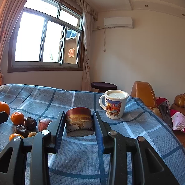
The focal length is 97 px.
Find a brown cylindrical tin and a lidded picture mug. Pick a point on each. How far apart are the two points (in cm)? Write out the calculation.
Brown cylindrical tin: pixel (79, 121), depth ≈ 10.1 cm
Lidded picture mug: pixel (114, 104), depth ≈ 32.8 cm
Difference across the image ≈ 13.3 cm
Depth difference = 32.8 − 10.1 = 22.7 cm
Total distance = √(difference across the image² + depth difference²) = √(13.3² + 22.7²) = 26.3 cm
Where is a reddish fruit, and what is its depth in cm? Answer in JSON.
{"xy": [44, 124], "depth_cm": 22.0}
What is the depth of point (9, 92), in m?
0.470
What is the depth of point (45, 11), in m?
1.341
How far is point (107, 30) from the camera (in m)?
2.222
